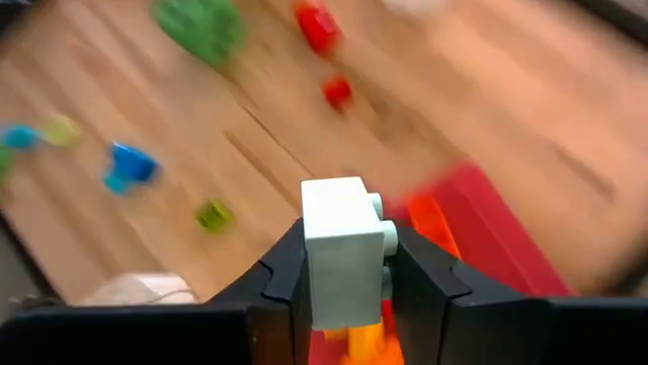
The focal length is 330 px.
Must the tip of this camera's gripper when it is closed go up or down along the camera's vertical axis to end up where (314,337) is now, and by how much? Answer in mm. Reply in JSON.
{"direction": "down", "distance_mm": 156}

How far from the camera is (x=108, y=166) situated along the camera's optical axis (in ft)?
1.539

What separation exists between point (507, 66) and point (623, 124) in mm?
135

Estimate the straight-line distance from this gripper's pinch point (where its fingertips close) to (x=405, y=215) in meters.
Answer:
0.280

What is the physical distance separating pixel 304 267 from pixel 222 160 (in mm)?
387

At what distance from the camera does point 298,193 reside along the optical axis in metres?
0.412

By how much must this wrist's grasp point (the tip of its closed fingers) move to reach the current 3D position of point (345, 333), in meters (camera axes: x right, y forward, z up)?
(0.015, 0.248, -0.147)

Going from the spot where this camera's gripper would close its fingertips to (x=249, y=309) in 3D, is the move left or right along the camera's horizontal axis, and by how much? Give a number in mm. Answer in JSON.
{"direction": "left", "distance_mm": 19}

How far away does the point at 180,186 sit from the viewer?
1.454ft

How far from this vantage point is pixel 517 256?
353 millimetres

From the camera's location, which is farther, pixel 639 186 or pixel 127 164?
pixel 127 164

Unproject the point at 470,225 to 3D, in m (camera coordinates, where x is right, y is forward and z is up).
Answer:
(0.166, 0.368, -0.050)

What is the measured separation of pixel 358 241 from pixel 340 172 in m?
0.322

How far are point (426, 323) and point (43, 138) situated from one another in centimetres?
63.0

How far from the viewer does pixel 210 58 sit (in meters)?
0.433

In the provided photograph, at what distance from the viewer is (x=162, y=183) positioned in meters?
0.449

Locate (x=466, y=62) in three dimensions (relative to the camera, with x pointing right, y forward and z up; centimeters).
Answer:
(17.5, 39.8, 14.4)

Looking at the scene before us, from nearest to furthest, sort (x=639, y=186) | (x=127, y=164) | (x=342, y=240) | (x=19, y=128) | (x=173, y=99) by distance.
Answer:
(x=342, y=240)
(x=639, y=186)
(x=127, y=164)
(x=173, y=99)
(x=19, y=128)

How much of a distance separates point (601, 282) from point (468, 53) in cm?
28.9

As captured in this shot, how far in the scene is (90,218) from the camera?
0.461 metres

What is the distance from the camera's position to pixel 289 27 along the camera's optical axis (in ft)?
1.476

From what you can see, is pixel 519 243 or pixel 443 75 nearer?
pixel 519 243

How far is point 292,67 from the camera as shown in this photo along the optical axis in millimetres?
440

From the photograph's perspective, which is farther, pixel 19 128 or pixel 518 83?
pixel 19 128

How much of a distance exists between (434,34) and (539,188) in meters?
0.220

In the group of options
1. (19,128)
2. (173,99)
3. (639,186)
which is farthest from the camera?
(19,128)

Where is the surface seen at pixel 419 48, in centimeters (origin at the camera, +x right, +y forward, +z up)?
(12.2, 41.2, 16.6)
